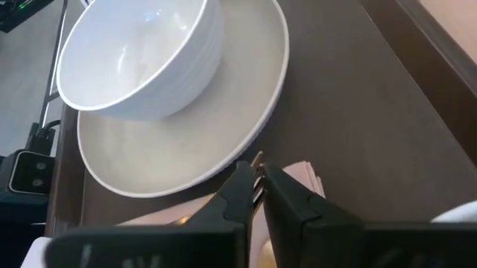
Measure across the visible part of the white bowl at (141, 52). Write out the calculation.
Actual size ≈ 13.0 cm
Opposite edges: (59, 59), (219, 59)
Apparent size = 219 − 59 = 160 px
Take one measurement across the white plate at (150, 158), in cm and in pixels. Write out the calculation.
Actual size ≈ 19.8 cm
Opposite edges: (99, 182), (287, 31)
Apparent size = √((287 − 99)² + (182 − 31)²) = 241 px
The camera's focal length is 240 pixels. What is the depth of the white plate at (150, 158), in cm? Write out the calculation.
Distance from the camera = focal length × actual size ÷ apparent size = 240 × 19.8 ÷ 241 = 19.7 cm
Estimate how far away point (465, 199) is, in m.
0.13
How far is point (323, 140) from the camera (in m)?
0.17
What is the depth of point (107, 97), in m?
0.20
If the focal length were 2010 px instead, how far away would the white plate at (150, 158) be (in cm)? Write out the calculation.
Distance from the camera = focal length × actual size ÷ apparent size = 2010 × 19.8 ÷ 241 = 165.1 cm
